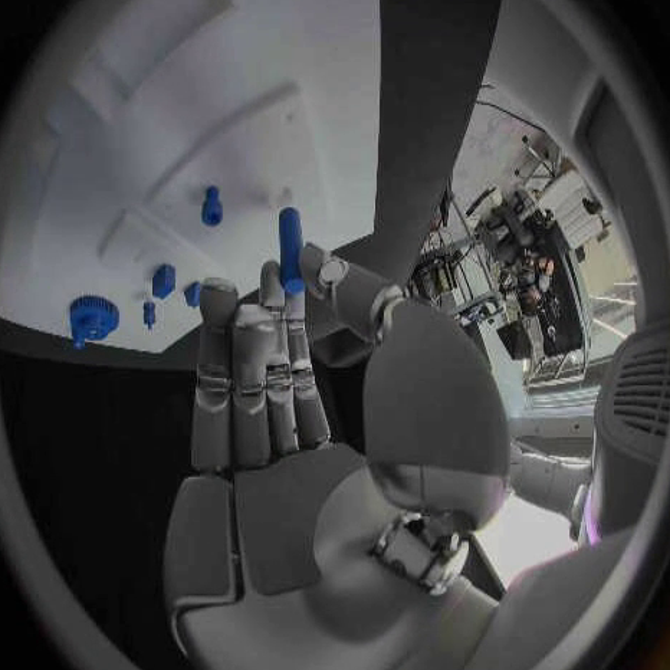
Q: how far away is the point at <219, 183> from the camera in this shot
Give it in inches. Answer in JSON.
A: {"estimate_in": 3.8}
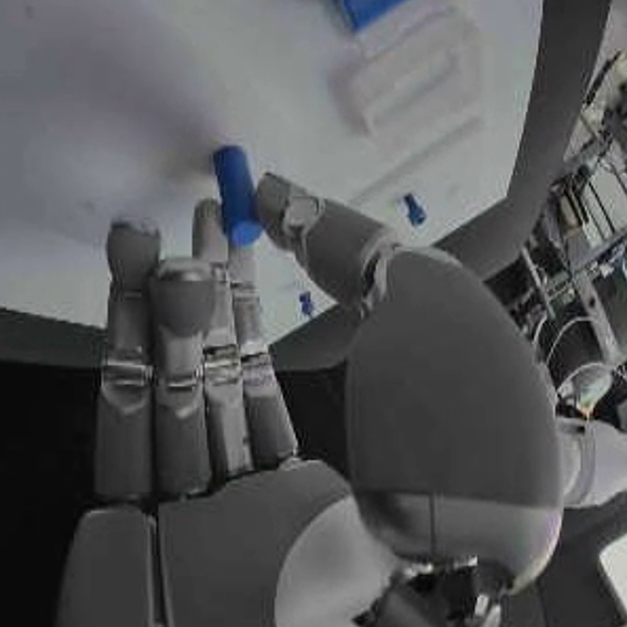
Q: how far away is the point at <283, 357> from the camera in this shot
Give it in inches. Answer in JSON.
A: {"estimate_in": 21.4}
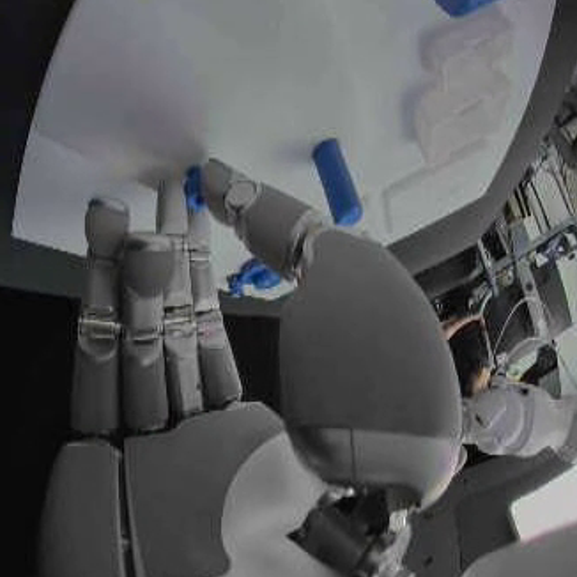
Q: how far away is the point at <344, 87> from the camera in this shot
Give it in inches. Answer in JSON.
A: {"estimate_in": 4.2}
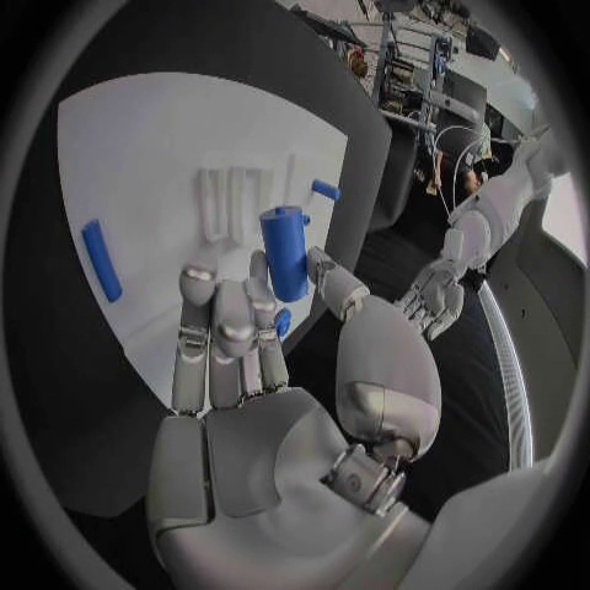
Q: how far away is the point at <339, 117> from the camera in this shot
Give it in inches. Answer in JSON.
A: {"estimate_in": 8.4}
